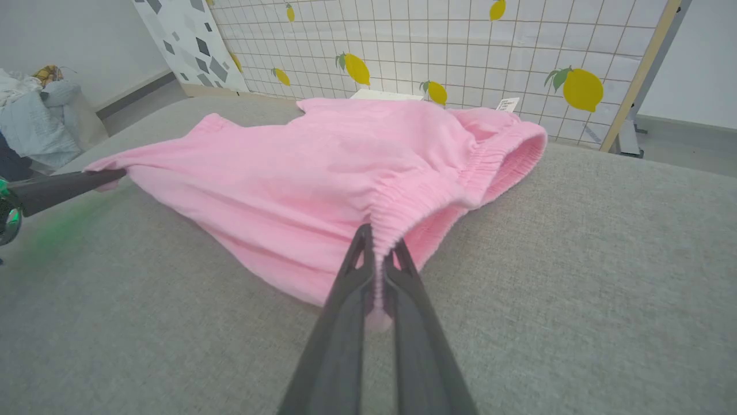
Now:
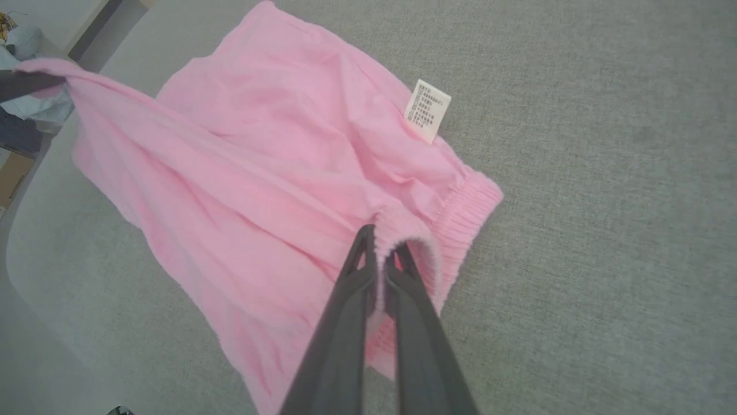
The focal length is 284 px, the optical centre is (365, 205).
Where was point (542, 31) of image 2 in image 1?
[530, 228]
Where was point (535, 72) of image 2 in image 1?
[521, 276]
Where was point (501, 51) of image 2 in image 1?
[486, 240]
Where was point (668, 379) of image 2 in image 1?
out of view
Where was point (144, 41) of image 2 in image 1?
[148, 131]
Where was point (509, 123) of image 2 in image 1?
[490, 336]
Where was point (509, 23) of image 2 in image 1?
[496, 212]
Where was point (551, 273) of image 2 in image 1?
out of view
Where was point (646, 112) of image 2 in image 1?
[652, 359]
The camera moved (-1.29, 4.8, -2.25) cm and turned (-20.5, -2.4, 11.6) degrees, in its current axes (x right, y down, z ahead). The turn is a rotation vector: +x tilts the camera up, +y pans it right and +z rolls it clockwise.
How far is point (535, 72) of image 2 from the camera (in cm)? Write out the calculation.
In image 1: (521, 276)
Lens distortion: small
Without the rotation = (521, 276) rotated by (20.5, 2.4, -11.6) degrees = (537, 139)
Parallax in y = 139 - 72 = 67 px
Pixels from centre = 139 - 205 = -66 px
Depth = (focal length × move down - pixels from centre × move ahead) / parallax = (284 × 4.8 - (-66) × (-2.25)) / 67 = (1363.2 - 148.5) / 67 = 1214.7 / 67 = 18.1 cm
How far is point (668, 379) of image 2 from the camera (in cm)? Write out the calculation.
In image 1: out of view, so can't triangulate
Depth ≈ 11.4 cm
